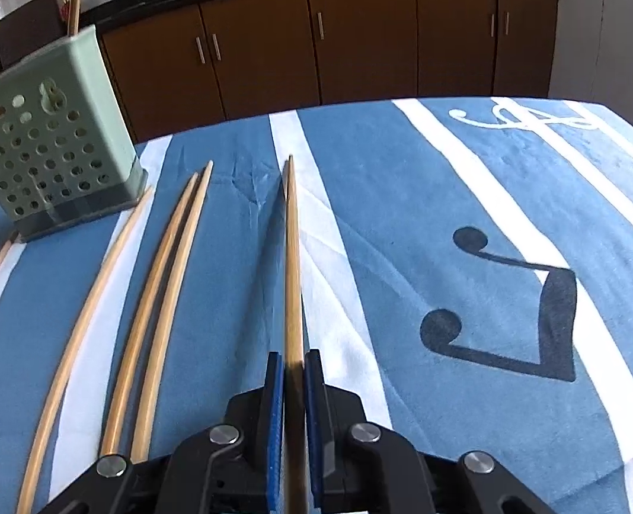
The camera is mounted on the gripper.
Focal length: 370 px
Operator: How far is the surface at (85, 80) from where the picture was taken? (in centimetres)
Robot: 18.3cm
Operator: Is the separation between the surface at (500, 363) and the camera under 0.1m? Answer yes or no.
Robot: no
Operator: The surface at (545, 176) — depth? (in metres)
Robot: 0.250m
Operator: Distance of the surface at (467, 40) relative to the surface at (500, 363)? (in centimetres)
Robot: 152.4cm
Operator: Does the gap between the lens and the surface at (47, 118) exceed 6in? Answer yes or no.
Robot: yes
